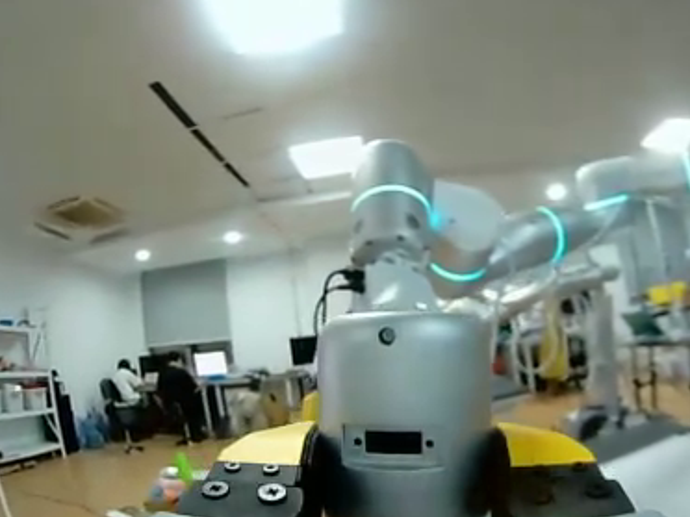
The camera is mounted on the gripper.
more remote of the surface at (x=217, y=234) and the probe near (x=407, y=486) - The surface at (x=217, y=234)
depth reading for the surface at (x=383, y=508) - 0.08 m
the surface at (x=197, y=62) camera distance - 1.97 m
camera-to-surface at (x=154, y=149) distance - 2.75 m
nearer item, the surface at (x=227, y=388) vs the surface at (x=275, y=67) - The surface at (x=275, y=67)
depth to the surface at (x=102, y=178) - 2.99 m
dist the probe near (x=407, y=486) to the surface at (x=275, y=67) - 2.44 m
